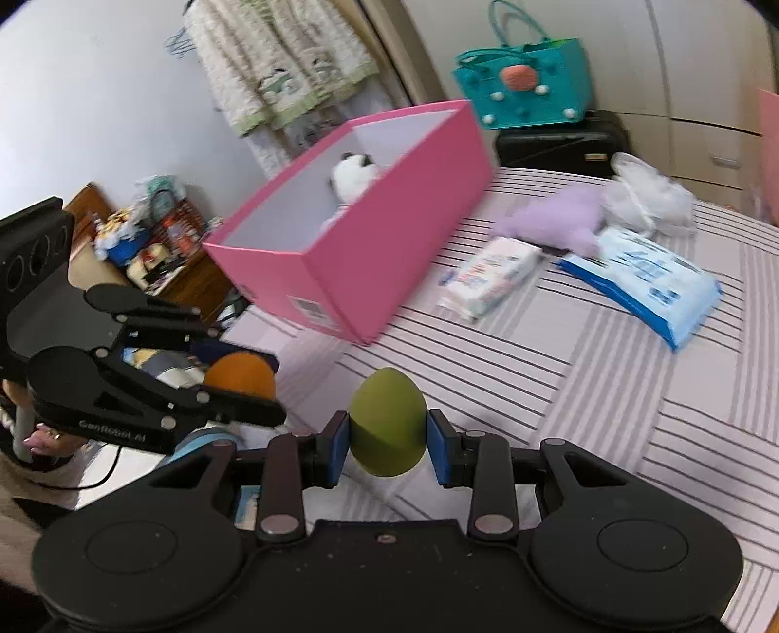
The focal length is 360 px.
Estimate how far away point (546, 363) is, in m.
0.235
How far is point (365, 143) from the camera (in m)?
0.486
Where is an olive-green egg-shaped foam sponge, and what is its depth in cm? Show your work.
Pixel: (387, 429)
Endpoints: (388, 367), (388, 476)
Size in pixels = 476 - 367 = 109 px
Physical size ≈ 4.5 cm
Distance = focal length × physical size / size in pixels = 360 × 4.5 / 109 = 14.9 cm
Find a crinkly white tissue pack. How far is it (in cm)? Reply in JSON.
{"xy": [490, 278], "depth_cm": 27.8}
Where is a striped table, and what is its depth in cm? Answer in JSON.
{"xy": [584, 390], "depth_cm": 21.0}
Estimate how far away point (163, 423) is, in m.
0.137
